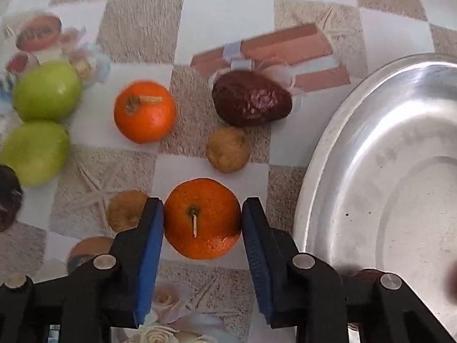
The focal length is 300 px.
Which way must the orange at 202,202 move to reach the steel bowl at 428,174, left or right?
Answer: right
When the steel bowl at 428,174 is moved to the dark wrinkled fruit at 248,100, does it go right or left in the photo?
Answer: left
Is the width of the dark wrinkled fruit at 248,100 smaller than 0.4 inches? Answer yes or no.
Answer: no
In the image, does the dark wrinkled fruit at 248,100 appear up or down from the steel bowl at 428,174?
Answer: up
